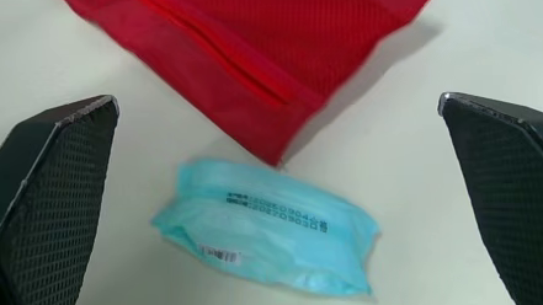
The depth of the red pouch near (255, 22) is 336 millimetres.
From the image, the width of the blue packet near (255, 223) is estimated at 51 millimetres.
End to end, the blue packet near (255, 223) spans about 98 millimetres.
